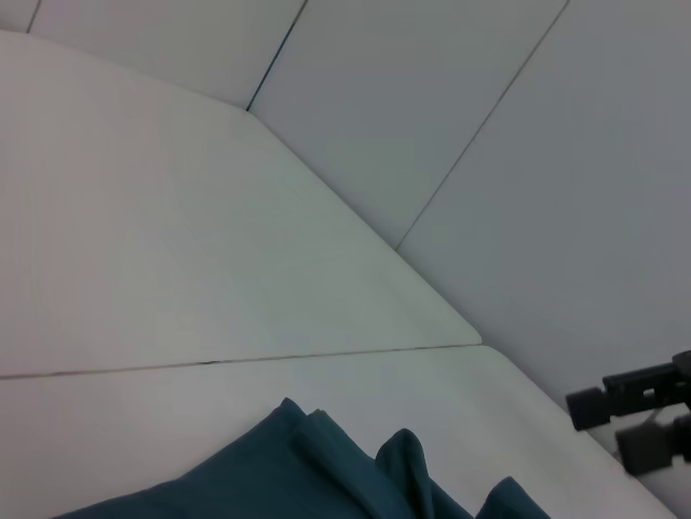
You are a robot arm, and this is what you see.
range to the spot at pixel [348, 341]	24 inches
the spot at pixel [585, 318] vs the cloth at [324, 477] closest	The cloth at [324, 477]
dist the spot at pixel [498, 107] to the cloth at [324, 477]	23 inches
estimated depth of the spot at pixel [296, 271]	27 inches
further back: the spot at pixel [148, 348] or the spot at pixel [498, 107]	The spot at pixel [498, 107]
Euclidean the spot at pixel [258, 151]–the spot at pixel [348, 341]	17 inches
